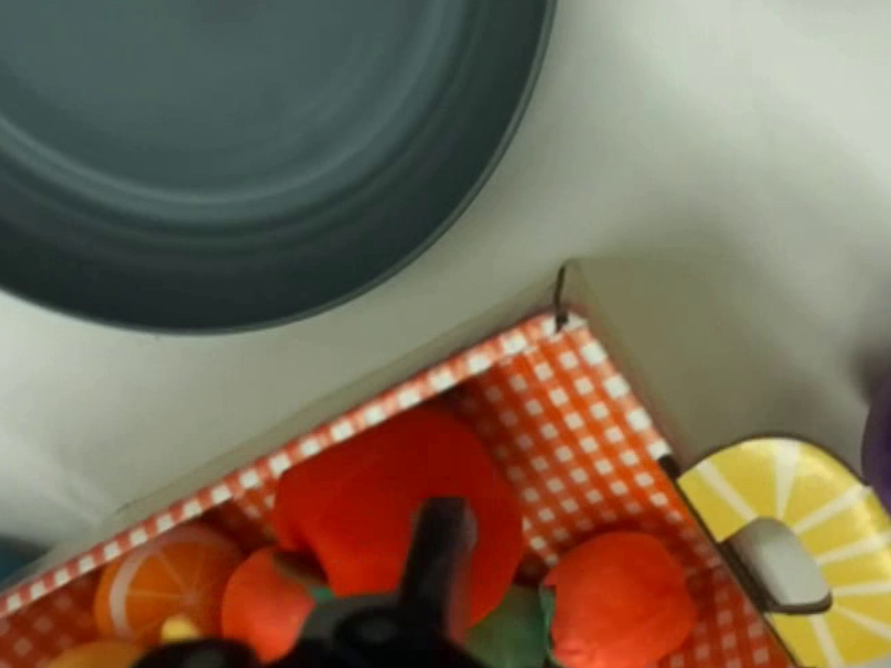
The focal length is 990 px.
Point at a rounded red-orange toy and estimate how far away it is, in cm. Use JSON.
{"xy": [269, 594], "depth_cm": 33.9}
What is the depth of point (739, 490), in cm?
24.5
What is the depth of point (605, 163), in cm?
31.1
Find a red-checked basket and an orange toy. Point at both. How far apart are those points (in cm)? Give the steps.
Red-checked basket: at (532, 385), depth ~ 34.4 cm
Orange toy: at (623, 621), depth ~ 33.6 cm
Difference across the image ~ 8.6 cm
Depth difference = 34.4 - 33.6 = 0.8 cm
Total distance = sqrt(difference across the image**2 + depth difference**2) = sqrt(8.6**2 + 0.8**2) = 8.6 cm
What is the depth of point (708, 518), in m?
0.254
